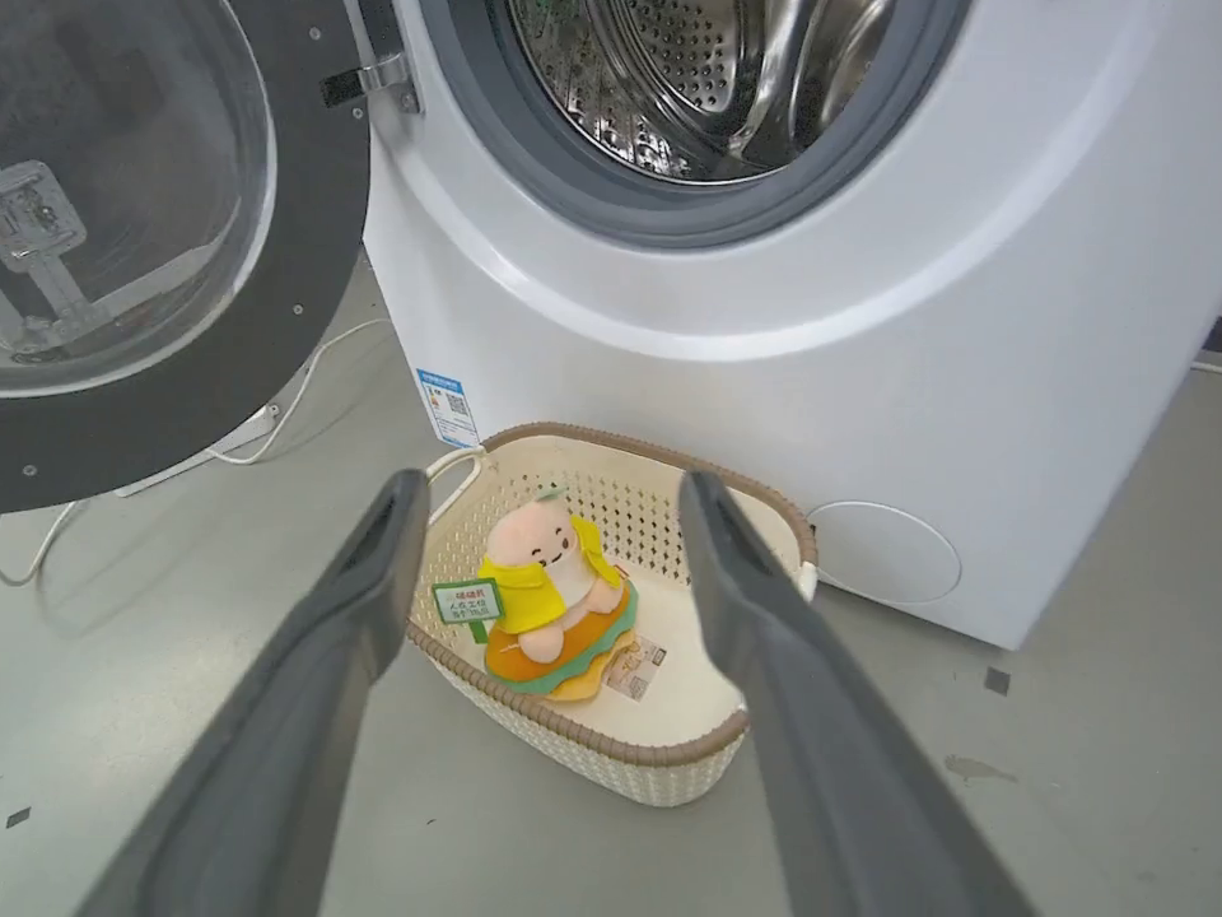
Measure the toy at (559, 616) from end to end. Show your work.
Actual size ≈ 16.6 cm
Opposite edges: (550, 493), (565, 698)
Size in the image = √((565 - 550)² + (698 - 493)²) = 206 px
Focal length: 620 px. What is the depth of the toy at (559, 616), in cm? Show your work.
Depth = focal length × actual size / size in the image = 620 × 16.6 / 206 = 50.0 cm
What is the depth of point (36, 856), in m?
0.51
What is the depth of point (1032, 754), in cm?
43.7
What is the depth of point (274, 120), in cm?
42.9
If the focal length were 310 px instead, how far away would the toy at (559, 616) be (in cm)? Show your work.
Depth = focal length × actual size / size in the image = 310 × 16.6 / 206 = 25.0 cm
